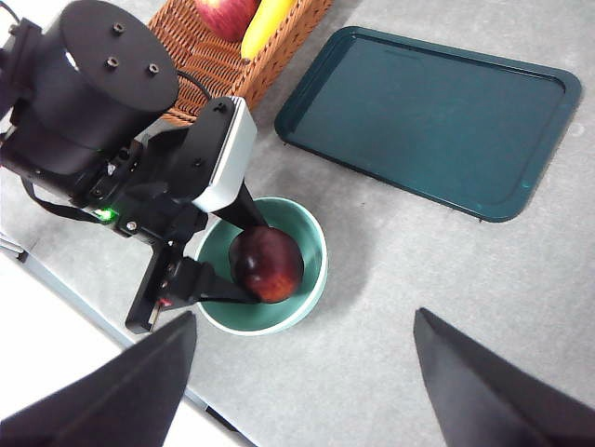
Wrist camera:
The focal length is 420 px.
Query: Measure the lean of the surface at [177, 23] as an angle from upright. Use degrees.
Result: About 22 degrees
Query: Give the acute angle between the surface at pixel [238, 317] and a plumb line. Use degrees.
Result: About 25 degrees
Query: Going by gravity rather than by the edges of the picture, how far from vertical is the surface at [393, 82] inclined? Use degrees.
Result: About 90 degrees
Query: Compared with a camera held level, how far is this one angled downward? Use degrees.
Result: About 60 degrees
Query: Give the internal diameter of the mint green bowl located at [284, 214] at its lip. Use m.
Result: About 0.106 m
